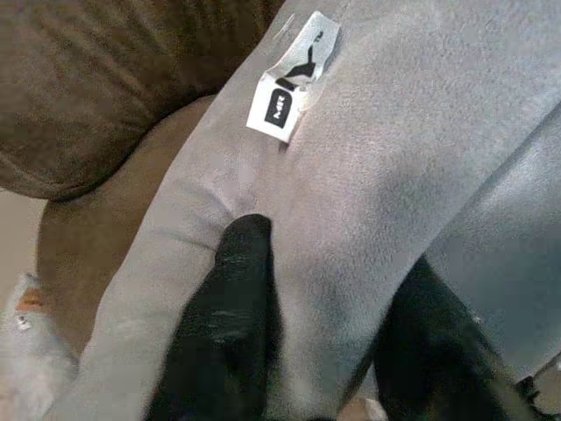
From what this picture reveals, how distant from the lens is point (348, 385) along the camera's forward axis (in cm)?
6.7

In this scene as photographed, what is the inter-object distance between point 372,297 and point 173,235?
82 millimetres

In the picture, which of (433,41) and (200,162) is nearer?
(433,41)

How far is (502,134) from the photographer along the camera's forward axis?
0.198ft

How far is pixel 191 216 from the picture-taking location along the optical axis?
124 mm

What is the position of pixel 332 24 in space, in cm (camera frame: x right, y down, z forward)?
(1.3, -4.9, 9.3)

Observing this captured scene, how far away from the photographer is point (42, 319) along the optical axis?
517 millimetres

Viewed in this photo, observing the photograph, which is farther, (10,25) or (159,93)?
(159,93)

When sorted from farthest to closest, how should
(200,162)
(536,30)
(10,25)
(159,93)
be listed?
(159,93) > (10,25) > (200,162) > (536,30)

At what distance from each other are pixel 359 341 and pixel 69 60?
21.02 inches

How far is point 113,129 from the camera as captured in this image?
535mm

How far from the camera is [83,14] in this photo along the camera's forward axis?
0.449m

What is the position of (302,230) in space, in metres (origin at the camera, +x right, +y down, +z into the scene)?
(0.004, 0.004, 0.071)

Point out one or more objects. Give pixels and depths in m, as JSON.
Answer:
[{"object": "small white label", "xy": [289, 82], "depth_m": 0.094}]

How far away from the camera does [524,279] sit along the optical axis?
83 mm

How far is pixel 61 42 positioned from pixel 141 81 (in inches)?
4.46

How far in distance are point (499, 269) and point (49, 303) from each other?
23.28 inches

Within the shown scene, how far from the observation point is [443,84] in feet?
0.201
